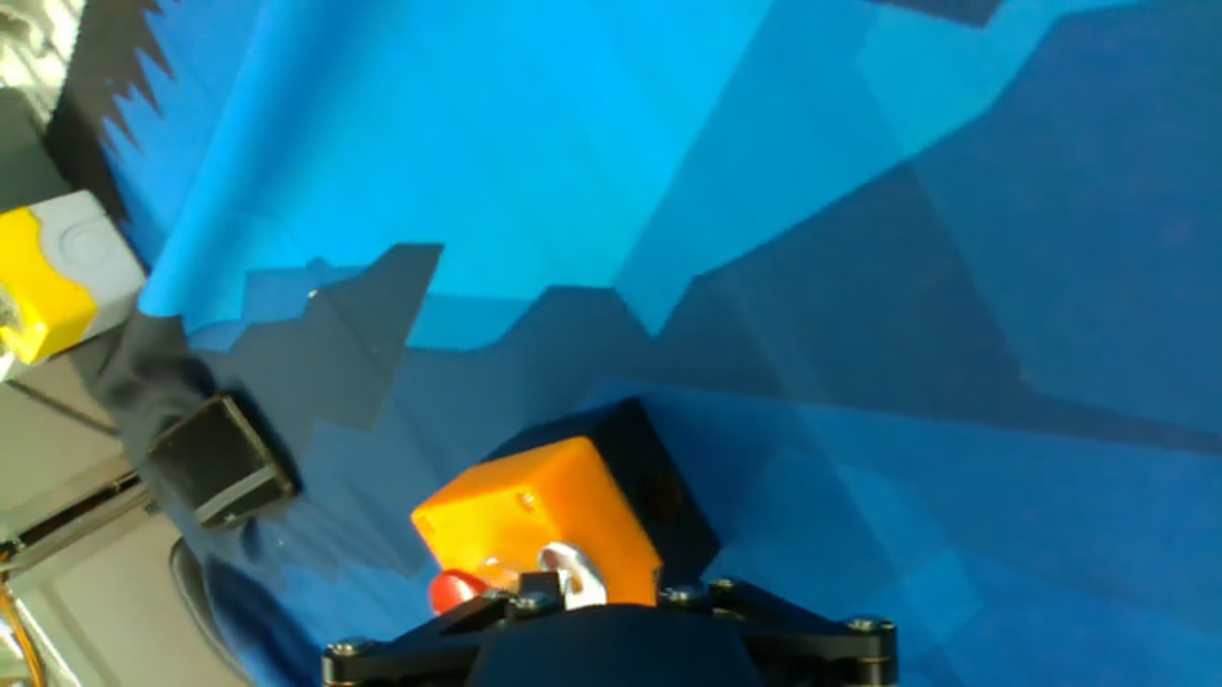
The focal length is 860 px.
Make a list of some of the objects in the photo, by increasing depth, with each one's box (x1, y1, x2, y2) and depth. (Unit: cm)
- orange and black box: [412, 399, 720, 605]; 30.3 cm
- yellow and gray box: [0, 191, 145, 380]; 50.4 cm

